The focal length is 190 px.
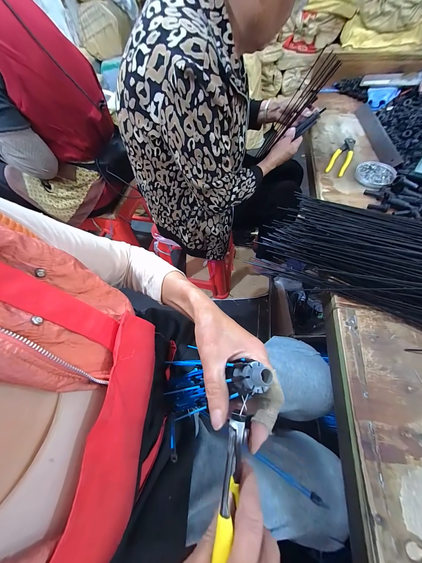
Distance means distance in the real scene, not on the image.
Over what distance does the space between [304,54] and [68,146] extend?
1806 mm

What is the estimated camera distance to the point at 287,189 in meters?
0.659

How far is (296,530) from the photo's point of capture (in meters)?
0.265

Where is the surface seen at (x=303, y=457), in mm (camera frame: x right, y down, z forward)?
(144, 276, 304)

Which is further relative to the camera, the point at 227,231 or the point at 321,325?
the point at 321,325

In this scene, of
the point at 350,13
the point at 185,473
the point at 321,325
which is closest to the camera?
the point at 185,473

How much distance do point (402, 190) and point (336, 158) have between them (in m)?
0.180

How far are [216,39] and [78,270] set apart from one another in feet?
1.559

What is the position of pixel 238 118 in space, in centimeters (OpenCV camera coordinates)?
(6.8, -40.2, 48.0)

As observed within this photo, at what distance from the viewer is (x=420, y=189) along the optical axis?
0.433 m

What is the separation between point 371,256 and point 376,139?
34.5 centimetres

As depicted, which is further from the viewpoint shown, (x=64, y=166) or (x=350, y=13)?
(x=350, y=13)

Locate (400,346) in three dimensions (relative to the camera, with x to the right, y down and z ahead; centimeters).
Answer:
(30.1, 10.3, 30.8)

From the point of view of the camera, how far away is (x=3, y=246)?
0.144 m

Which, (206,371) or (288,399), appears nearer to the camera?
(206,371)

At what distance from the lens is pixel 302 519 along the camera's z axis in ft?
0.860

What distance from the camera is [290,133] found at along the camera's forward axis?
23.51 inches

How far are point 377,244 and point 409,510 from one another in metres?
0.490

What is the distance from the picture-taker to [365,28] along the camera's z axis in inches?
45.21

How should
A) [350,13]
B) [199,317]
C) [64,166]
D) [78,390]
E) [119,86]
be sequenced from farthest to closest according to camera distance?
1. [350,13]
2. [64,166]
3. [119,86]
4. [199,317]
5. [78,390]

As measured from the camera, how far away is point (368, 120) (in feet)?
1.944

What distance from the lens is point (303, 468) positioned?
0.949 ft

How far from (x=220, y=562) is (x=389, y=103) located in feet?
3.484
